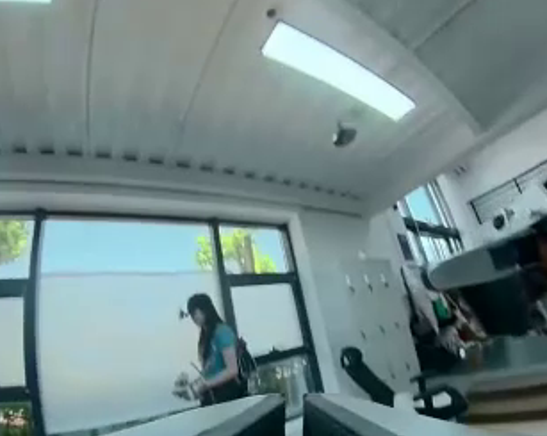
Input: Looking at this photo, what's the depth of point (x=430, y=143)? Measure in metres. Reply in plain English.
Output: Roughly 2.86 m from the viewpoint.
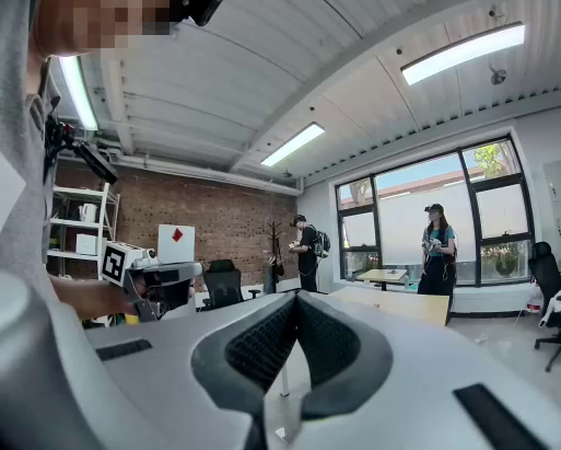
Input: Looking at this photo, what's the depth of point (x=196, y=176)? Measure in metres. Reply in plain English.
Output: Roughly 2.81 m from the viewpoint.
